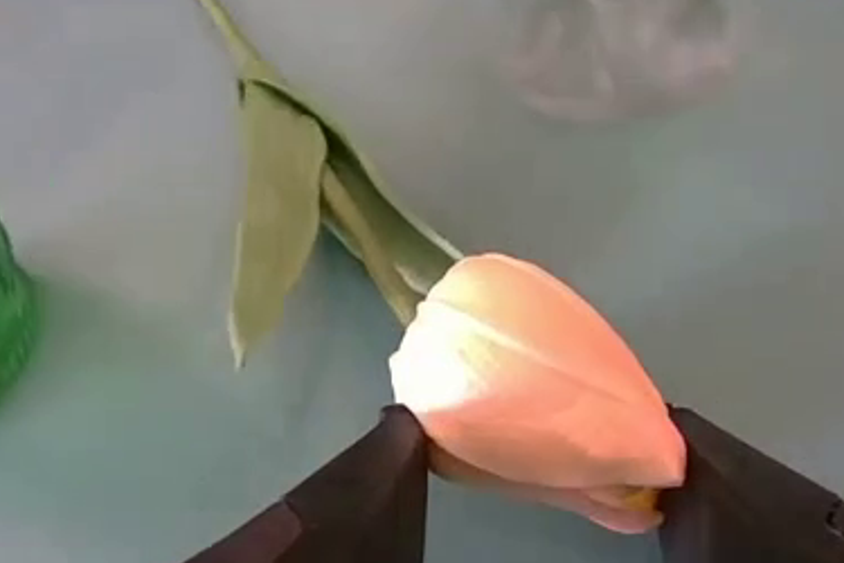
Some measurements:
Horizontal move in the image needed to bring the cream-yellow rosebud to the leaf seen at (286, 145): left.
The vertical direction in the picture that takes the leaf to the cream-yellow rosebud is down.
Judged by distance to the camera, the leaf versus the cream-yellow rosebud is farther.
